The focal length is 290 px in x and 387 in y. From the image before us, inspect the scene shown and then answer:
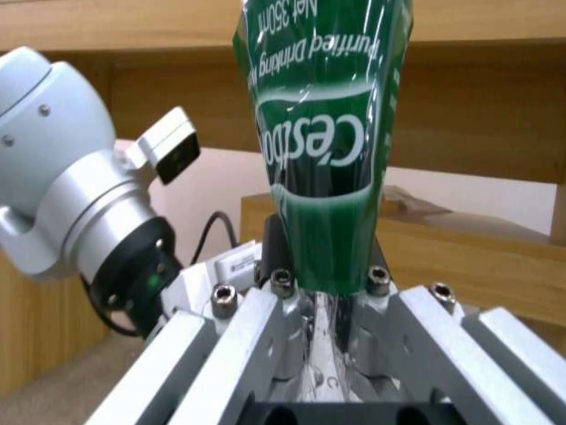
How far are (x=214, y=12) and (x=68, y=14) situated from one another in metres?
0.331

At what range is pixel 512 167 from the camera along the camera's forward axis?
664 mm

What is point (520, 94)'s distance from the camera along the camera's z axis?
645mm

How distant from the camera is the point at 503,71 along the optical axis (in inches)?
25.35

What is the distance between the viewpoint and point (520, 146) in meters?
0.655

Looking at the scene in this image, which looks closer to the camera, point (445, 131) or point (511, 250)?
point (511, 250)

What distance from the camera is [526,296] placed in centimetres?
46.6

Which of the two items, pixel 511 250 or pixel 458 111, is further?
pixel 458 111

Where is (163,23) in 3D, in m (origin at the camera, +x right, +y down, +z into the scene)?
(-0.213, -0.253, 0.521)

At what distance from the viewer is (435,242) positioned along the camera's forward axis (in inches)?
19.91

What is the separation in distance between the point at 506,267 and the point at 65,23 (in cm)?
88.4

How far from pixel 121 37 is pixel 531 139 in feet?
2.867

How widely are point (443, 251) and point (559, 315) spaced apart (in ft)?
0.584

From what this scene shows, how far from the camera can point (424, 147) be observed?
0.730 meters

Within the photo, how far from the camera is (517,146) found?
0.657m

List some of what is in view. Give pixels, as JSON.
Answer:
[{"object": "green label", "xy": [320, 175]}]

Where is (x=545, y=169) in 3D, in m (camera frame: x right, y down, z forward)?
(0.585, -0.071, 0.642)
